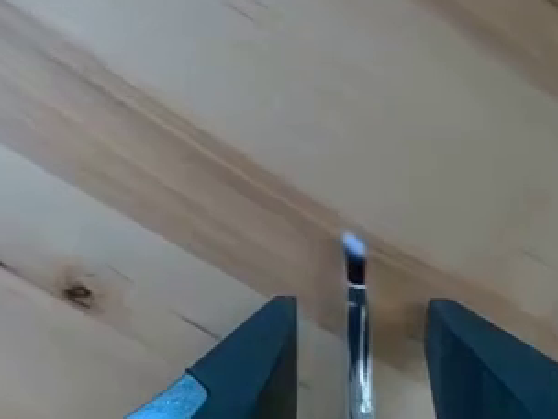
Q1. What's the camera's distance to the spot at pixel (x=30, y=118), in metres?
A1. ~0.104 m

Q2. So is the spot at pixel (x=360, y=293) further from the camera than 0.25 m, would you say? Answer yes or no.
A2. no

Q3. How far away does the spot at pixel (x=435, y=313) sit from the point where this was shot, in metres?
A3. ~0.099 m

